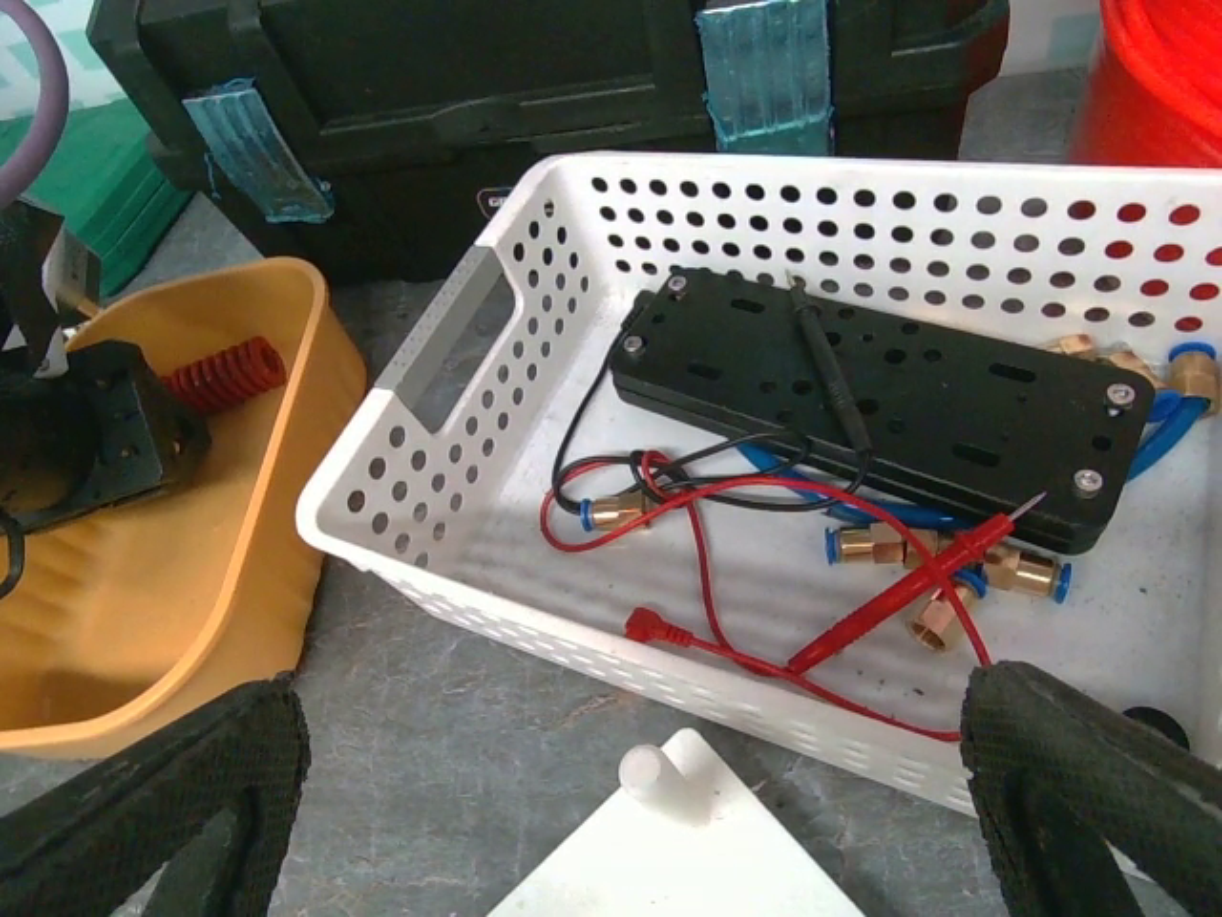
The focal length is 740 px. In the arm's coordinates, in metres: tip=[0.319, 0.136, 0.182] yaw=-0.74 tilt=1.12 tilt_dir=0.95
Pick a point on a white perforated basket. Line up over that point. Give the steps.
White perforated basket: at (1020, 253)
Where the gripper would land: (740, 874)
Offset right in the picture ≈ 0.128 m
Offset up in the picture ≈ 0.195 m
Picture right, in the arm's axes = (cos(yaw), sin(yaw)) = (cos(-0.74), sin(-0.74)) = (0.738, -0.674)
Picture up, in the arm's axes = (-sin(yaw), cos(yaw)) = (0.674, 0.738)
Move = offset right × picture right + offset up × picture up = 0.128 × (0.738, -0.674) + 0.195 × (0.674, 0.738) = (0.226, 0.058) m
New position = tip + move = (0.319, 0.136) + (0.226, 0.058) = (0.545, 0.194) m
Length of the move = √(0.226² + 0.058²) = 0.233 m
Lined up to begin with (within 0.02 m)? 0.233 ≥ 0.02, so no
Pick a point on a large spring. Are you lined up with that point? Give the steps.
Large spring: at (222, 381)
Where the gripper would land: (740, 874)
Offset right in the picture ≈ -0.253 m
Offset up in the picture ≈ 0.235 m
Picture right, in the arm's axes = (cos(yaw), sin(yaw)) = (cos(-0.74), sin(-0.74)) = (0.738, -0.674)
Picture up, in the arm's axes = (-sin(yaw), cos(yaw)) = (0.674, 0.738)
Move = offset right × picture right + offset up × picture up = -0.253 × (0.738, -0.674) + 0.235 × (0.674, 0.738) = (-0.028, 0.344) m
New position = tip + move = (0.319, 0.136) + (-0.028, 0.344) = (0.291, 0.480) m
Length of the move = √((-0.028)² + 0.344²) = 0.345 m
Lined up (within 0.02 m)? 0.345 ≥ 0.02, so no
